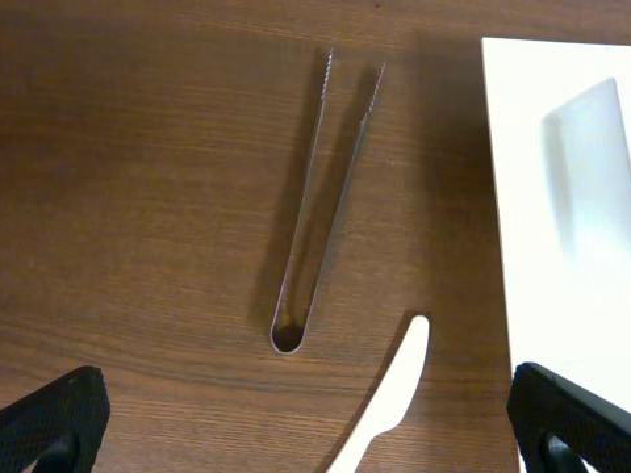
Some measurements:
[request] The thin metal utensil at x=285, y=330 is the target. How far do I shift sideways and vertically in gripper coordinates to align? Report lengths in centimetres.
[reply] 1.7 centimetres to the left and 11.0 centimetres down
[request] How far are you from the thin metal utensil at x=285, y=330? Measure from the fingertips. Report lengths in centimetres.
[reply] 19.4 centimetres
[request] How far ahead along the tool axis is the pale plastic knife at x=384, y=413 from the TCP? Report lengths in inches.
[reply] 4.9 inches
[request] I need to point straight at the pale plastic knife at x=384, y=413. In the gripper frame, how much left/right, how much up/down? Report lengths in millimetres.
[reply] 47 millimetres to the right and 149 millimetres down
